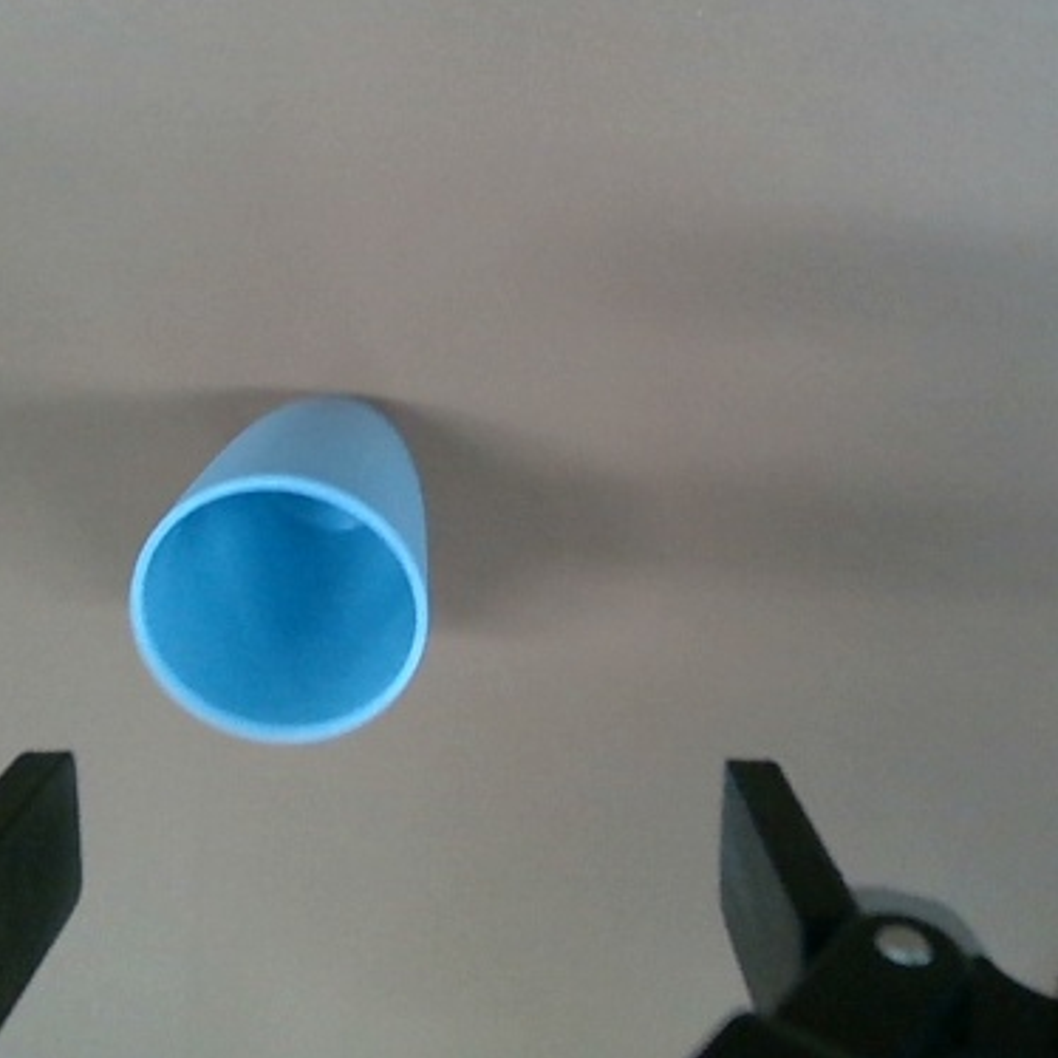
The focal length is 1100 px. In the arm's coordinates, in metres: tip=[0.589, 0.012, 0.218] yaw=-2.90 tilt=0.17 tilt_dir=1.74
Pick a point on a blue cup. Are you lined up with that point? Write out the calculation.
Blue cup: at (278, 592)
Spot straight below the gripper: (452, 375)
Gap right in the picture: about -0.056 m
Gap up in the picture: about -0.061 m
Picture right, in the arm's axes = (cos(yaw), sin(yaw)) = (cos(-2.90), sin(-2.90)) = (-0.971, -0.239)
Picture up, in the arm's axes = (-sin(yaw), cos(yaw)) = (0.239, -0.971)
Move = gap right * picture right + gap up * picture up = -0.056 * (-0.971, -0.239) + (-0.061) * (0.239, -0.971) = (0.040, 0.073) m
Target = tip + move = (0.589, 0.012) + (0.040, 0.073) = (0.629, 0.085) m
Distance to move = sqrt(0.040^2 + 0.073^2) = 0.083 m
Lined up (within 0.02 m)? 0.083 >= 0.02, so no
